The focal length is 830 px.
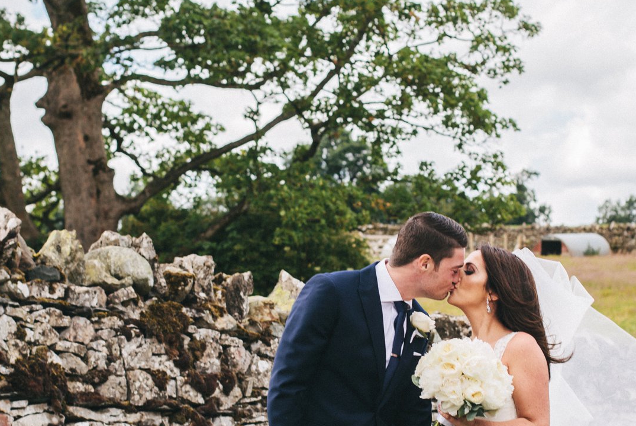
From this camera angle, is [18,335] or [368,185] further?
[368,185]

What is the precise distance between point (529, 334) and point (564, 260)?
949 inches

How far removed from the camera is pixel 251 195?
1392cm

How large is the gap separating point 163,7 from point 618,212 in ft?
220

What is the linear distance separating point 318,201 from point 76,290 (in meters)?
7.55

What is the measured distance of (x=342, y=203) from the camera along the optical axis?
13335 mm

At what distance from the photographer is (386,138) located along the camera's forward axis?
15219 mm

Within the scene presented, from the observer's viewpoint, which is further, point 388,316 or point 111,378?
point 111,378

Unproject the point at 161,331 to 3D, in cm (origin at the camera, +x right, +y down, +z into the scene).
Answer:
(-112, 84, 590)

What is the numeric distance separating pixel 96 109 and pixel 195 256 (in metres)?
8.29

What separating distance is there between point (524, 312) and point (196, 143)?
39.4 ft

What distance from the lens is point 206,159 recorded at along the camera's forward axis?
47.4 feet

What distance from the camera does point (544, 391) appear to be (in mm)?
4095

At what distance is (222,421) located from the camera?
19.8ft

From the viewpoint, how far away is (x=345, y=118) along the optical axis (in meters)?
14.7

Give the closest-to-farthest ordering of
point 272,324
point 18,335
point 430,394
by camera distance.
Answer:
point 430,394 < point 18,335 < point 272,324

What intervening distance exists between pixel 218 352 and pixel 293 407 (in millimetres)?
2659

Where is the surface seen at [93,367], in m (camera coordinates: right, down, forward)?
(-1.51, 1.04, 5.56)

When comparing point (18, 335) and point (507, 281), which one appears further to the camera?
point (18, 335)

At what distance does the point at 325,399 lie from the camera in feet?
12.1

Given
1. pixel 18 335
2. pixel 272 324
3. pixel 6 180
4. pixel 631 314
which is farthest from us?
pixel 631 314

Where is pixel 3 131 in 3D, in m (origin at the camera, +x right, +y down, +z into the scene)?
(-5.18, -1.32, 13.92)

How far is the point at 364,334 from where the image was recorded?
12.2ft
